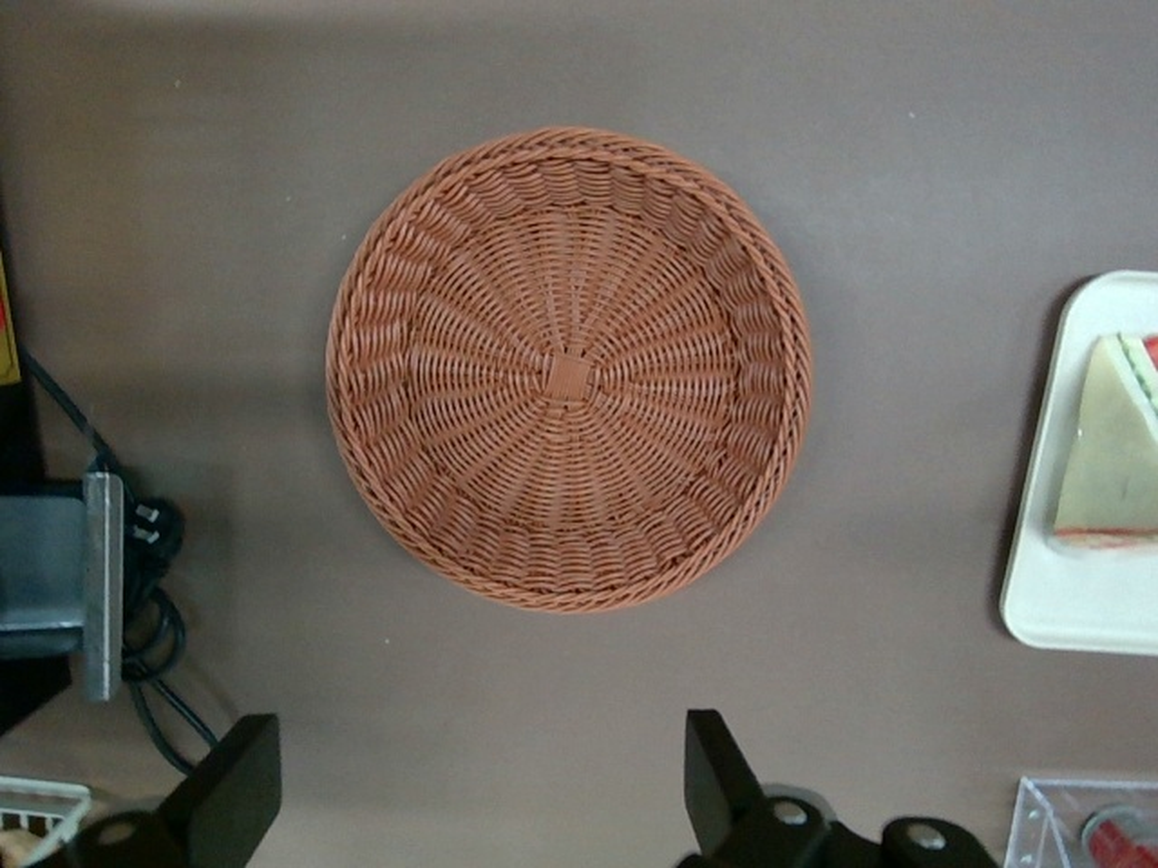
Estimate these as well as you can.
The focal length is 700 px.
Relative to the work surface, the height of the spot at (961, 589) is 0.0 cm.
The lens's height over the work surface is 47.6 cm.
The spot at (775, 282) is 5.8 cm above the work surface.
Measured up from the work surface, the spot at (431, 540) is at 4.3 cm.
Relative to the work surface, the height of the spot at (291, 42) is 0.0 cm.
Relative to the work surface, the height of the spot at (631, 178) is 4.7 cm.
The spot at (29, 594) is 6.2 cm above the work surface.
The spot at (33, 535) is 6.5 cm above the work surface.
